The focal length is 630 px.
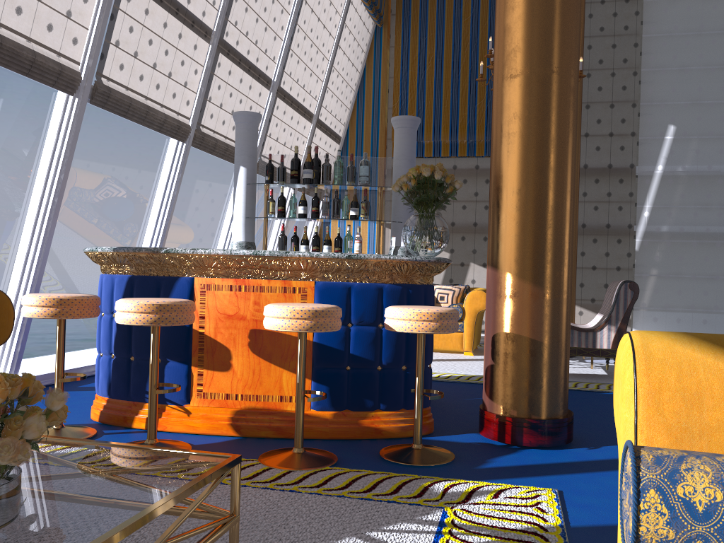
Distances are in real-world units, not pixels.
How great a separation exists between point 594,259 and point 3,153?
851 inches

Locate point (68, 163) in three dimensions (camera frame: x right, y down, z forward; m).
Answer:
(-2.24, -0.83, 4.56)

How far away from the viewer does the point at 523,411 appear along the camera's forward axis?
3529mm

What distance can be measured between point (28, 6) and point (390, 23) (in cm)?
724

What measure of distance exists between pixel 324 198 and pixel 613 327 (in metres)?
3.16

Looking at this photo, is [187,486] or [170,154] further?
[170,154]

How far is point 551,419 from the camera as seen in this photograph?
11.5 ft

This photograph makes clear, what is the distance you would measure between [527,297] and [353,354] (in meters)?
1.03

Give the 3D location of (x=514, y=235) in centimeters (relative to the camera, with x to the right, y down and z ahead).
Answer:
(79, -24, 356)

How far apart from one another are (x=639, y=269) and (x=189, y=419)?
7.51m

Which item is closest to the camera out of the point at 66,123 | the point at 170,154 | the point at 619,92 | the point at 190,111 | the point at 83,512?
the point at 83,512

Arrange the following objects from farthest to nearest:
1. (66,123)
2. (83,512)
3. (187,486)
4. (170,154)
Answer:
(170,154) > (66,123) > (83,512) > (187,486)

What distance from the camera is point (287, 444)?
3457mm

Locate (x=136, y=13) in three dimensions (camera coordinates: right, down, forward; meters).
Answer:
(-1.85, -2.05, 4.84)

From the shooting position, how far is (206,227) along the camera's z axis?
1147 inches

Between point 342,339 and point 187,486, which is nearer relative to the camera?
point 187,486

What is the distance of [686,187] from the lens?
29.7 ft

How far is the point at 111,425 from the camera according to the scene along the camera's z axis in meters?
3.75

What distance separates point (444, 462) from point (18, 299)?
3.37 m

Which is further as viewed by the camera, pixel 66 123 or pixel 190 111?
pixel 190 111

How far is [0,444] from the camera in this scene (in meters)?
1.34

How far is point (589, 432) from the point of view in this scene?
13.0ft

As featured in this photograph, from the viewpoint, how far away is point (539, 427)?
3.50m
